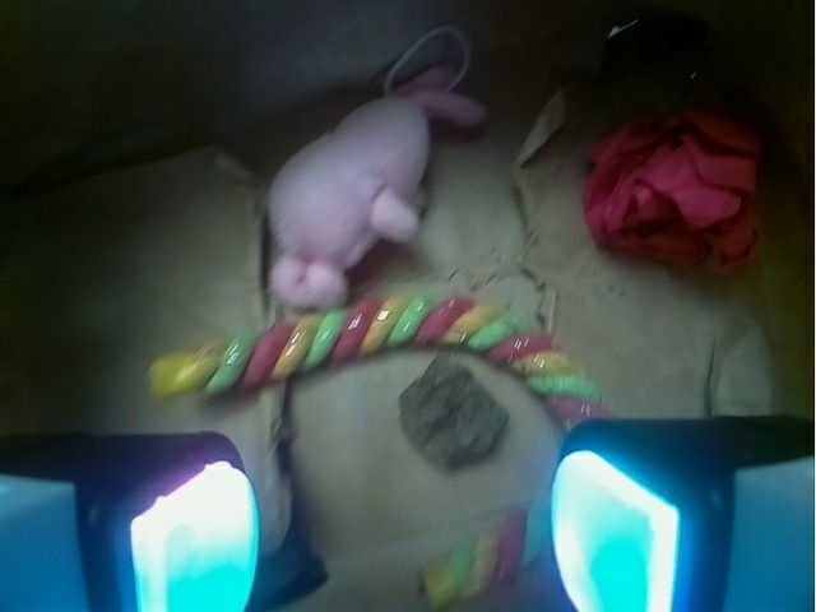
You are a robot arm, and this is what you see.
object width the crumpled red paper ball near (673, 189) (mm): 53
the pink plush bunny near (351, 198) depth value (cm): 12.8
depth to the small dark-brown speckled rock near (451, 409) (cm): 13.5
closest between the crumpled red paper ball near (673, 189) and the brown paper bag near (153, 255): crumpled red paper ball
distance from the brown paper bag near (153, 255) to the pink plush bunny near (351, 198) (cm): 8.3
